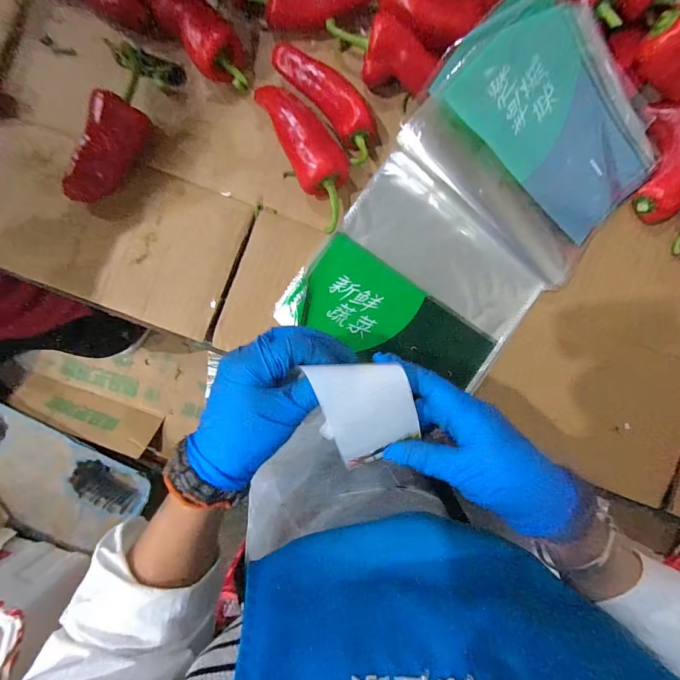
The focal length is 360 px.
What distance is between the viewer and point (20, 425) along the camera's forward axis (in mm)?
1113

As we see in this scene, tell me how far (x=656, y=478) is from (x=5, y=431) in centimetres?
157.0

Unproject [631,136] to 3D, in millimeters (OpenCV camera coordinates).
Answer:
(268, -187, 327)

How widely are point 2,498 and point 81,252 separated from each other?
3.856 ft

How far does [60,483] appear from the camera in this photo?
1.068 meters

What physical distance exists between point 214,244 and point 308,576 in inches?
11.81

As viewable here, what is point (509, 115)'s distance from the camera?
316 mm

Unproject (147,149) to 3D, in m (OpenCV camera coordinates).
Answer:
(-0.190, -0.188, 0.351)

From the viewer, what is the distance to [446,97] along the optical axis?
310 mm

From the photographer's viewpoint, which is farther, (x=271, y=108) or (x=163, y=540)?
(x=271, y=108)

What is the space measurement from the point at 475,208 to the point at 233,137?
0.832 ft

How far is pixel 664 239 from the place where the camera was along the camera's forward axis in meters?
0.356

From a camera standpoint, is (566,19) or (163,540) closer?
(163,540)

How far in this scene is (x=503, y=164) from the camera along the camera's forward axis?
0.321 meters

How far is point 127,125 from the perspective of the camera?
0.333 meters

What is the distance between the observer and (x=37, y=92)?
0.360 m

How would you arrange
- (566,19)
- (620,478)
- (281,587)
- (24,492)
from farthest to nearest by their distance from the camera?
(24,492) > (620,478) > (566,19) > (281,587)

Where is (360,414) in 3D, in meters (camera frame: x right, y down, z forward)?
(0.014, 0.052, 0.248)

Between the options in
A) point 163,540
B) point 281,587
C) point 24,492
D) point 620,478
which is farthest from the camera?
point 24,492

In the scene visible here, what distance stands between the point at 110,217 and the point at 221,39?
0.196 m

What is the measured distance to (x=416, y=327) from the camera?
14.06 inches

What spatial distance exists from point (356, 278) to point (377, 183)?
0.095 meters
